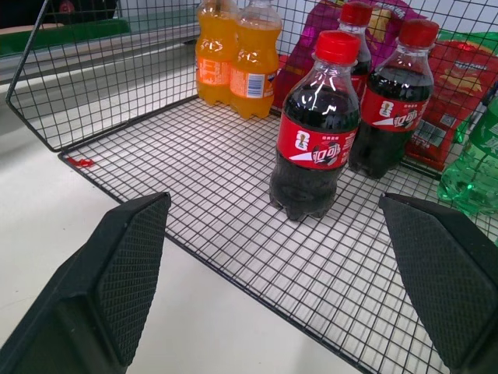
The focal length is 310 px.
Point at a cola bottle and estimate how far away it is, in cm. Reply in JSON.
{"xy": [316, 147], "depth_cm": 23.4}
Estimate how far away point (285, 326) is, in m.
0.206
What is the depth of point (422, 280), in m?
0.078
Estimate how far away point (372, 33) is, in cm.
38.4
